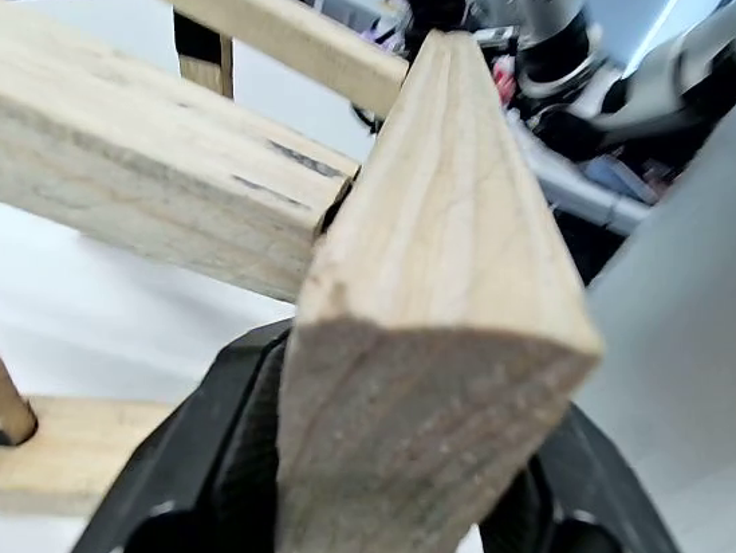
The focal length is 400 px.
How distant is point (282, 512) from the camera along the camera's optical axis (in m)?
0.058

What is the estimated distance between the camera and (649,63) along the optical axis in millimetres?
342

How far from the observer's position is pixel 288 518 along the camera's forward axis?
0.059 metres

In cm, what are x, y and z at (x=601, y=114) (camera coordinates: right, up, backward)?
(21.4, 14.7, -37.4)

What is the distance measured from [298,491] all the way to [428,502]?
0.73 inches

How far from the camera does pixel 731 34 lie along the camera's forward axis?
0.275 metres

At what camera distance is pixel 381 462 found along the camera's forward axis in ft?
0.173

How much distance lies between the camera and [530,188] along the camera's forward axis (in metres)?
0.072

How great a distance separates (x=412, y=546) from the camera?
0.195ft

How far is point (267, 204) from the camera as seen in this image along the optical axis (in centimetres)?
6.6

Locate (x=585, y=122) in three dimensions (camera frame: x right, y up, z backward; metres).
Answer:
(0.203, 0.142, -0.381)

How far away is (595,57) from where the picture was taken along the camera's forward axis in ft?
1.191

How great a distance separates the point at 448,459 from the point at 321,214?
0.139ft

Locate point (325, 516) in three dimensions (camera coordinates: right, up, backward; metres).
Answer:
(-0.006, -0.035, -0.057)
